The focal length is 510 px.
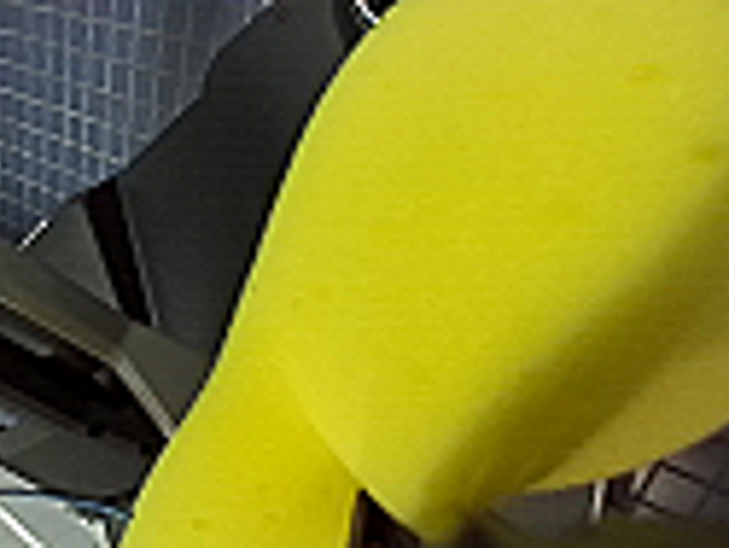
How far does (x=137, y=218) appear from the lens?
19.86 inches

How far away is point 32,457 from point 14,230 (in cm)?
87.3

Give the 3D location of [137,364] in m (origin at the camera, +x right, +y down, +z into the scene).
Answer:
(-0.136, 0.054, 0.292)

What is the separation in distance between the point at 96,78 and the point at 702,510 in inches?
39.42

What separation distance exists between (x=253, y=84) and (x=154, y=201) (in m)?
0.179

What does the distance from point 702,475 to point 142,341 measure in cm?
56.2

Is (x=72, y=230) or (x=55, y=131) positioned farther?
(x=55, y=131)

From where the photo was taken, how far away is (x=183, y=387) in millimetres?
308

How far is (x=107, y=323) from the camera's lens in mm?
298

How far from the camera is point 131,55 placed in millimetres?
760

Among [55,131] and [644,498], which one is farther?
[55,131]

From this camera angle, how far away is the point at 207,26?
0.692 metres

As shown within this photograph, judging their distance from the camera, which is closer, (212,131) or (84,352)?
(84,352)

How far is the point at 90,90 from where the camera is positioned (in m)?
0.812

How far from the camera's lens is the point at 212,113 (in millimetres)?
412

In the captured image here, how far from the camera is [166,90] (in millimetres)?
745

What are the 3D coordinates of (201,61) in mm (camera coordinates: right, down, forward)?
(-233, -304, 709)

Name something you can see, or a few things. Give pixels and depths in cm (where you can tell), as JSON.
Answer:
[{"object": "sponge", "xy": [545, 247]}, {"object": "dark floor tiles", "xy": [78, 102], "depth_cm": 83.0}]
